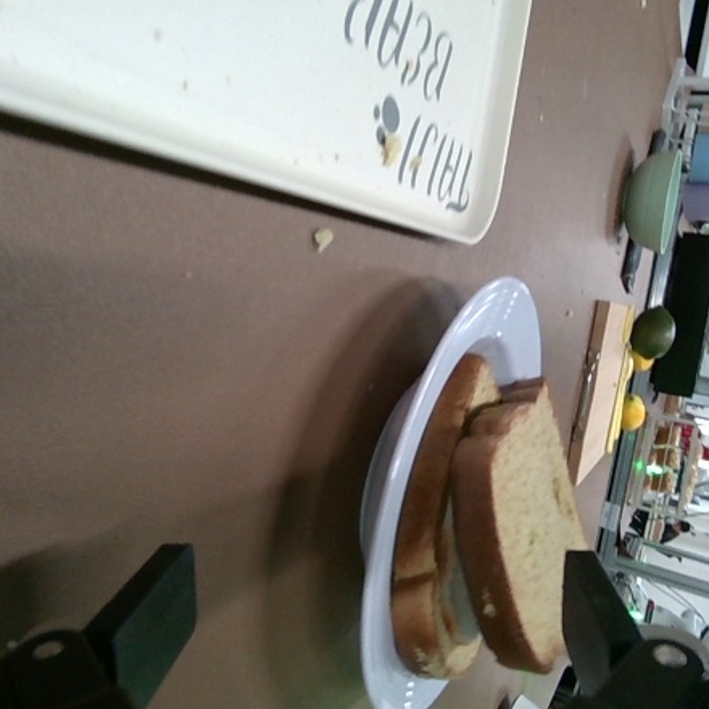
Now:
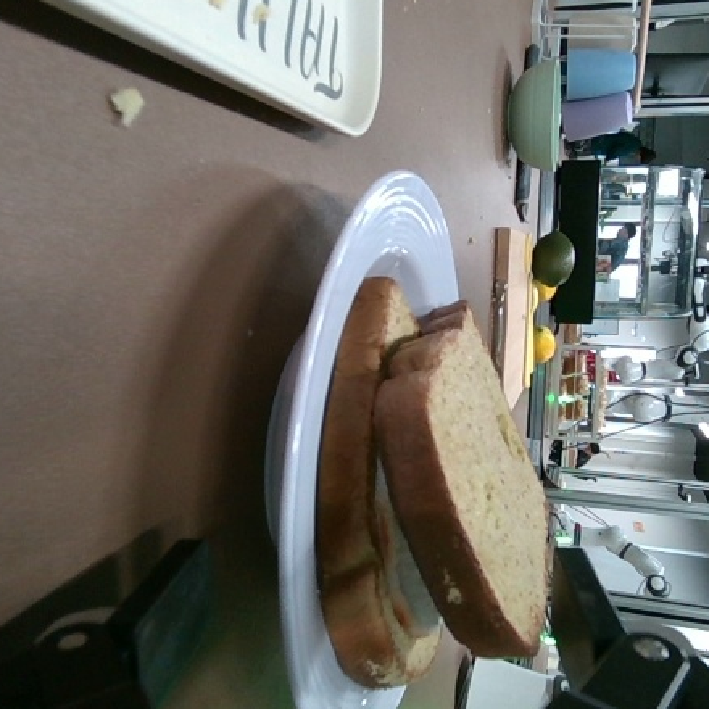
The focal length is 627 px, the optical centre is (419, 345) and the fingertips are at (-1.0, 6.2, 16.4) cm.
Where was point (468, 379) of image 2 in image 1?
[531, 445]
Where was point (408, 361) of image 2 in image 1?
[484, 426]
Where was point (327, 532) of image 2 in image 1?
[402, 545]
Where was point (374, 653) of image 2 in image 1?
[422, 643]
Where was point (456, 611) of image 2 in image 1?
[489, 623]
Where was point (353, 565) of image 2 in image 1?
[417, 573]
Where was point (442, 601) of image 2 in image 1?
[479, 613]
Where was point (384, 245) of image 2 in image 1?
[483, 331]
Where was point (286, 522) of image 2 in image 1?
[377, 530]
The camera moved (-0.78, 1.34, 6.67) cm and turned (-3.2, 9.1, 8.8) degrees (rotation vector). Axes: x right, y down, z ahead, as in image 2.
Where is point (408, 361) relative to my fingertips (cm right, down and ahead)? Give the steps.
Match in image 1: (484, 426)
Lens distortion: small
With the camera's turn undone = (484, 426) rotated by (3.2, -9.1, -8.8) degrees = (393, 387)
Parallax in y = 387 - 361 = 26 px
Pixels from centre = 387 - 345 = 42 px
Depth = (focal length × move down - pixels from centre × move ahead) / parallax = (627 × 1.34 - 42 × 6.67) / 26 = (840.18 - 280.14) / 26 = 560.04 / 26 = 21.5 cm
Right of the camera = (x - centre x) × depth / focal length = (408 - 419) × 21.5 / 627 = -0.4 cm
Down from the camera = (y - centre y) × depth / focal length = (361 - 345) × 21.5 / 627 = 0.5 cm
Offset = (right, down, depth) - fingertips = (-0.4, 0.5, 21.5) - (-1.0, 6.2, 16.4) = (0.6, -5.7, 5.1) cm
Is that point where the fingertips would close? no
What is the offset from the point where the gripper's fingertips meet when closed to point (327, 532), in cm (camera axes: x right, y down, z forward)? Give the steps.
Match in image 1: (402, 545)
Lens distortion: small
With the camera's turn undone = (402, 545) rotated by (3.2, -9.1, -8.8) degrees = (331, 517)
Parallax in y = 517 - 532 = -15 px
Pixels from centre = 517 - 345 = 172 px
Depth = (focal length × move down - pixels from centre × move ahead) / parallax = (627 × 1.34 - 172 × 6.67) / (-15) = (840.18 - 1147.24) / (-15) = -307.06 / (-15) = 20.5 cm
Right of the camera = (x - centre x) × depth / focal length = (327 - 419) × 20.5 / 627 = -3.0 cm
Down from the camera = (y - centre y) × depth / focal length = (532 - 345) × 20.5 / 627 = 6.1 cm
Offset = (right, down, depth) - fingertips = (-3.0, 6.1, 20.5) - (-1.0, 6.2, 16.4) = (-2.0, -0.1, 4.1) cm
Is that point where the fingertips would close? no
